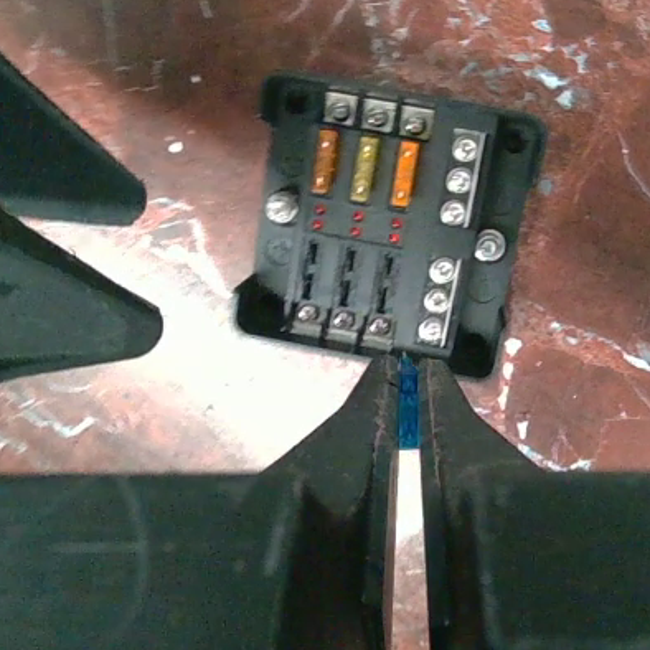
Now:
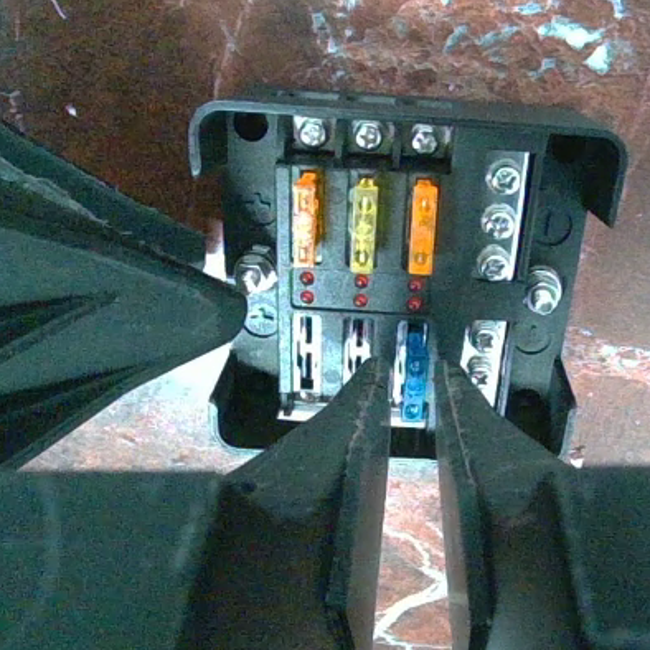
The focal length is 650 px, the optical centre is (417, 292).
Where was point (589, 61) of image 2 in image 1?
[558, 99]
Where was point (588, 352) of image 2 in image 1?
[539, 325]
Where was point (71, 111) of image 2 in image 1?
[194, 79]
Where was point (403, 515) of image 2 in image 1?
hidden
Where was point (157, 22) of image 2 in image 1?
[268, 29]
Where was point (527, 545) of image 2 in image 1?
on the gripper
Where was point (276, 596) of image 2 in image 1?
on the gripper
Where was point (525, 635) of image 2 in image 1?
on the gripper
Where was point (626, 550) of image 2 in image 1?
on the gripper
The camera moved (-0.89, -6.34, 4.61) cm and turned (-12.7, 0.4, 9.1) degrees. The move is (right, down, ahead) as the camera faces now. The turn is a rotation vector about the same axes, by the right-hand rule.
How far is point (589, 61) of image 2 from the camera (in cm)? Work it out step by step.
In image 1: (558, 99)
Lens distortion: small
Corrected for the turn = (558, 99) rotated by (12.7, -0.4, -9.1) degrees = (520, -93)
Disparity in y = -93 − 61 = -154 px
Pixels from centre = -93 − 292 = -385 px
Depth = (focal length × move down − pixels from centre × move ahead) / disparity = (650 × (-6.34) − (-385) × 4.61) / (-154) = (-4121 − (-1774.85)) / (-154) = -2346.15 / (-154) = 15.2 cm
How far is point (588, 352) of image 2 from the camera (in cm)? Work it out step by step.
In image 1: (539, 325)
Lens distortion: small
Corrected for the turn = (539, 325) rotated by (12.7, -0.4, -9.1) degrees = (528, 161)
Disparity in y = 161 − 352 = -191 px
Pixels from centre = 161 − 292 = -131 px
Depth = (focal length × move down − pixels from centre × move ahead) / disparity = (650 × (-6.34) − (-131) × 4.61) / (-191) = (-4121 − (-603.91)) / (-191) = -3517.09 / (-191) = 18.4 cm
